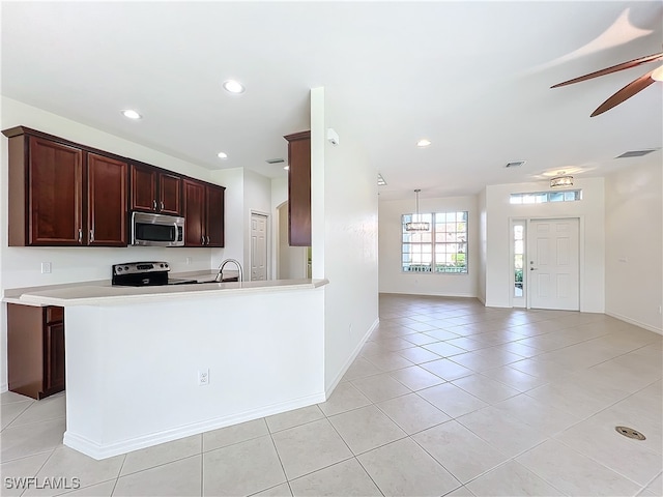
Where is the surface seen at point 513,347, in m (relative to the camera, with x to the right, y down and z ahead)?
(2.46, 1.34, 3.96)

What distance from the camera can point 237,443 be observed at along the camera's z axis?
2.01 meters

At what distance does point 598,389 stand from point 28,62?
5600mm

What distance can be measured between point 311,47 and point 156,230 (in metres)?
3.12

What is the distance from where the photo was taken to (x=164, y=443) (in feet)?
6.59

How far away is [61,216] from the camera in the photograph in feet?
9.60

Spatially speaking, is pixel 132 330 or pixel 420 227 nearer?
pixel 132 330

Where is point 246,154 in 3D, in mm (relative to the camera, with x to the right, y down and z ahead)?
(-1315, -1443, 4492)

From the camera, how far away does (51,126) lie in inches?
121

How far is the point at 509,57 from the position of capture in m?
2.17

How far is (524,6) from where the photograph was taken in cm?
170

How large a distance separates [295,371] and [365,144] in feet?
9.80

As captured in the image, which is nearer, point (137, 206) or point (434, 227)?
point (137, 206)

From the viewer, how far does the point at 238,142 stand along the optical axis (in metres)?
3.96

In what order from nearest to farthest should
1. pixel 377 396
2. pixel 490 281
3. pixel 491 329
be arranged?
1. pixel 377 396
2. pixel 491 329
3. pixel 490 281

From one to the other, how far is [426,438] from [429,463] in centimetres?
25

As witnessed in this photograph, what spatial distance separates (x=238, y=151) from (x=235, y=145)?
0.27m

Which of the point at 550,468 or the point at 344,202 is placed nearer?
the point at 550,468

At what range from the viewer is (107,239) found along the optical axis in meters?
3.35

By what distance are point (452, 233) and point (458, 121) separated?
17.4ft

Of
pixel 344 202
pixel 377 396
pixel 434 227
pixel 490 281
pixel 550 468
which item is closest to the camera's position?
pixel 550 468

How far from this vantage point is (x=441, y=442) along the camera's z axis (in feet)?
6.66

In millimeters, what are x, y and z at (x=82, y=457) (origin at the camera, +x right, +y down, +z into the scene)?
(-1609, 1348, 1886)
